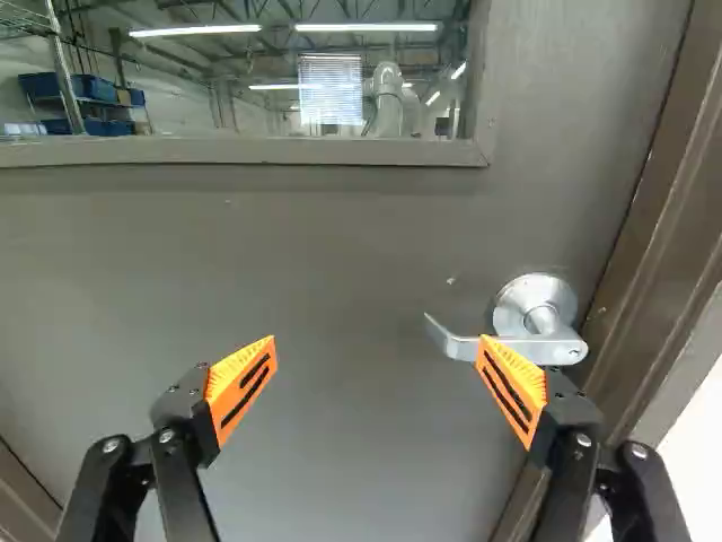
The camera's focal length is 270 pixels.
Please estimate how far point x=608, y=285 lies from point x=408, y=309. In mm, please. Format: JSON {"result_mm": 187}
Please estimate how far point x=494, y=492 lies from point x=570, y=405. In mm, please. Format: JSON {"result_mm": 413}
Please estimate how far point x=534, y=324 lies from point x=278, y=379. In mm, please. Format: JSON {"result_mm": 289}
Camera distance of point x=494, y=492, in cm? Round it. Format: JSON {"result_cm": 41}
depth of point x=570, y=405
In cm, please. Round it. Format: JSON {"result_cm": 11}
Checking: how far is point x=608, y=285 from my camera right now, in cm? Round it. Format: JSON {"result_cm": 25}
